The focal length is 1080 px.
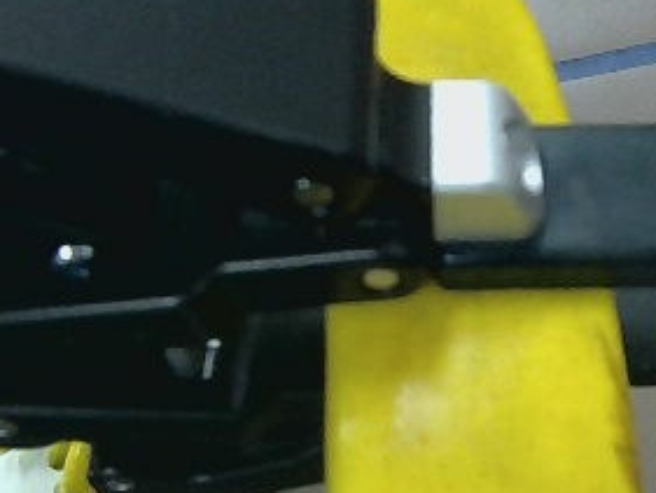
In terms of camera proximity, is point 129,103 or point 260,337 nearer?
point 129,103

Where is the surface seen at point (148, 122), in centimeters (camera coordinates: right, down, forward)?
(-1.9, -1.3, 11.8)

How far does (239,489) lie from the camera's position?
0.205 meters

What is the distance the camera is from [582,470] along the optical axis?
0.129 meters

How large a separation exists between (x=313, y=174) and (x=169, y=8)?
2.3cm

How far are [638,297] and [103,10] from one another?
0.300ft

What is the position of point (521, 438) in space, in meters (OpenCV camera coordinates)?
(0.024, 0.024, 0.132)

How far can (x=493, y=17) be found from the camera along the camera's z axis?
0.164 metres

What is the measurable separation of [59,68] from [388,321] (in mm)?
53

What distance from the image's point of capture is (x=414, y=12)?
0.165 m

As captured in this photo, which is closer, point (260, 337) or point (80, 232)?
point (80, 232)

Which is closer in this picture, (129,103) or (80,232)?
(129,103)

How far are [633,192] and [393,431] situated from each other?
1.73 inches

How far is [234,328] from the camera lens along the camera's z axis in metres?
0.153

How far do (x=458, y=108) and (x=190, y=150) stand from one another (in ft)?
0.115

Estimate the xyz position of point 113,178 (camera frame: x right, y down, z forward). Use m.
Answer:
(-0.024, -0.008, 0.127)

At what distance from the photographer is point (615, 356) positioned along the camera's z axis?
0.136 m

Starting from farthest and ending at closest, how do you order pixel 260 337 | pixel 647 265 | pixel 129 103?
pixel 260 337 → pixel 647 265 → pixel 129 103

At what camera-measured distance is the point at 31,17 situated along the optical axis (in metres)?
0.115

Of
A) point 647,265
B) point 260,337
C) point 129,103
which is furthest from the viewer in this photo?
point 260,337

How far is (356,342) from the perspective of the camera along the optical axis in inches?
5.65

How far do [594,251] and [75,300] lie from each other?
6.9 centimetres

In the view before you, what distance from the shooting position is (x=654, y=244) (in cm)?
13.5
